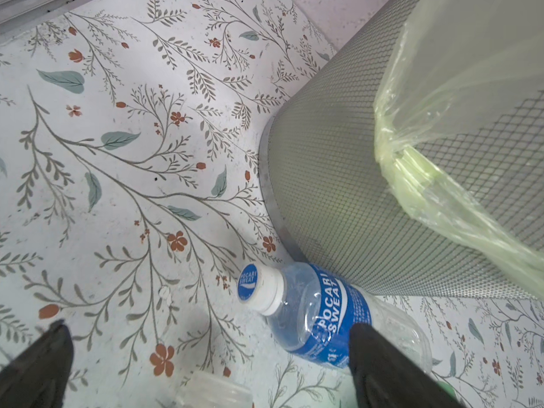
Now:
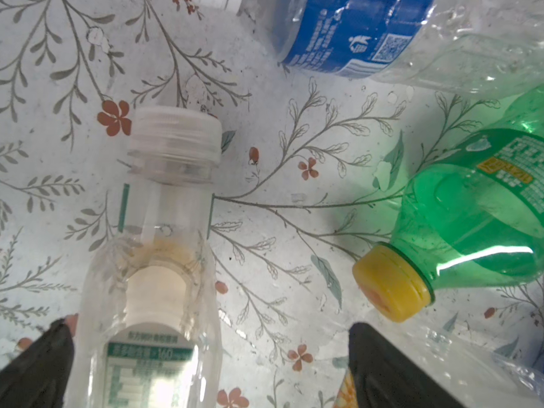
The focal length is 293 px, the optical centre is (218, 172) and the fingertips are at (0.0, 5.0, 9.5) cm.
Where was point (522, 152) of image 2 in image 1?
out of view
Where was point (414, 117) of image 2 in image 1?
[347, 390]
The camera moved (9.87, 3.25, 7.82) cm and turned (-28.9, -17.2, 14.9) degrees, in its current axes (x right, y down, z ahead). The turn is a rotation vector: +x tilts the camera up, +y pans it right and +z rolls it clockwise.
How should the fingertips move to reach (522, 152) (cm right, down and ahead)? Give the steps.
Same point in image 1: out of view, so can't triangulate
Depth by eye ≈ 12.5 cm
Right of the camera = (x − centre x) × depth ÷ focal length = (522 − 218) × 12.5 ÷ 293 = 13.0 cm
Down from the camera = (y − centre y) × depth ÷ focal length = (152 − 172) × 12.5 ÷ 293 = -0.9 cm
From the fingertips = (right, down, depth) − fingertips = (13.0, -0.9, 12.5) − (0.0, 5.0, 9.5) = (13.0, -5.9, 3.0) cm
If I closed now, would that point be between the fingertips? no
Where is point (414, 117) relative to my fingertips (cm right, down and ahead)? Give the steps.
Same point in image 1: (347, 390)
Lens distortion: small, but non-square pixels can throw off triangulation
Depth by eye ≈ 16.9 cm
Right of the camera ≈ 11.4 cm
Down from the camera ≈ -3.0 cm
From the fingertips = (right, down, depth) − fingertips = (11.4, -3.0, 16.9) − (0.0, 5.0, 9.5) = (11.4, -8.0, 7.4) cm
If I closed now, would that point be between the fingertips? no
